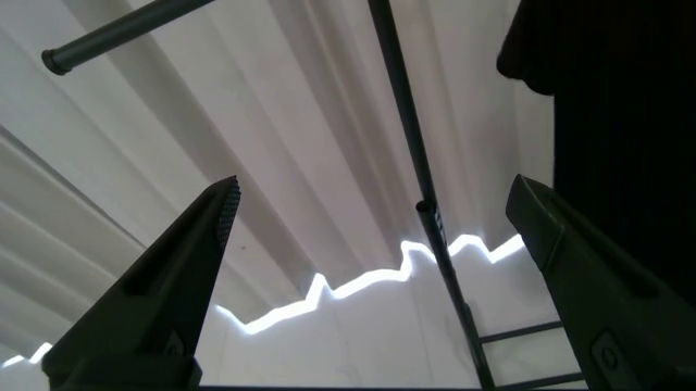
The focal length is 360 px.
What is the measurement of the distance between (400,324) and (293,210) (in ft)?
1.661

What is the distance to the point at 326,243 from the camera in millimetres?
1273

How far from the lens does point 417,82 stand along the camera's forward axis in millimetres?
868

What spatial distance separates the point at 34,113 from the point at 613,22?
1183 mm

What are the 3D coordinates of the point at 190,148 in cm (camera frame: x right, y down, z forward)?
(-41.0, -12.9, 95.2)

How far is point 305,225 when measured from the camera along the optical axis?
1203 mm

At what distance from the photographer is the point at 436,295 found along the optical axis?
1169mm

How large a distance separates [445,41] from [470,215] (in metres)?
0.600

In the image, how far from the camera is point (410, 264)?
126.3 centimetres

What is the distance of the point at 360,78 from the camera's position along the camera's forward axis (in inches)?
33.89

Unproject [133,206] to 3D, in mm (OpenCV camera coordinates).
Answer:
(-651, 33, 1097)

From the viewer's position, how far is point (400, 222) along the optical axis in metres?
1.226

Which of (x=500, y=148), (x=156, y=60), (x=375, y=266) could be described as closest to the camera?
(x=156, y=60)

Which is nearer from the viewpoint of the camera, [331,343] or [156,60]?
[156,60]

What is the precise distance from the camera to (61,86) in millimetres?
809

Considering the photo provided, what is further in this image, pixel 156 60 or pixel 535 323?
pixel 535 323

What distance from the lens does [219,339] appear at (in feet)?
4.364

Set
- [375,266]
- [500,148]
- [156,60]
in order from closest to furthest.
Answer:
[156,60] < [500,148] < [375,266]

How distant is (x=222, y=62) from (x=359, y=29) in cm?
31.5

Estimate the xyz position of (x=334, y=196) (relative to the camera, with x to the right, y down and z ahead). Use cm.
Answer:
(-3.0, -0.1, 110.9)

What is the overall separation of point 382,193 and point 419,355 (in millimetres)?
505

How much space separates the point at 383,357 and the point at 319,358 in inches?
8.45
